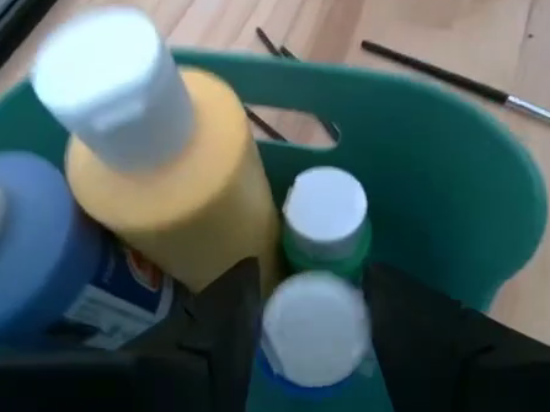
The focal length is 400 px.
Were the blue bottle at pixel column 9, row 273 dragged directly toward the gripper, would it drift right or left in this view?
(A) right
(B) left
A

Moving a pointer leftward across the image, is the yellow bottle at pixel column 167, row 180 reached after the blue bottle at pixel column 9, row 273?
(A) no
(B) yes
A

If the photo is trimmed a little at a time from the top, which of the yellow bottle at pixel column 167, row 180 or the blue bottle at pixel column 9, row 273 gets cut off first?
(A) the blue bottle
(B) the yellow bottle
B

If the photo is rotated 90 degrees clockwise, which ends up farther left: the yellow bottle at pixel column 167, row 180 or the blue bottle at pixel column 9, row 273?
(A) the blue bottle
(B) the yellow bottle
A

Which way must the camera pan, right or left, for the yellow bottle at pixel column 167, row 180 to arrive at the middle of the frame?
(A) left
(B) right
A

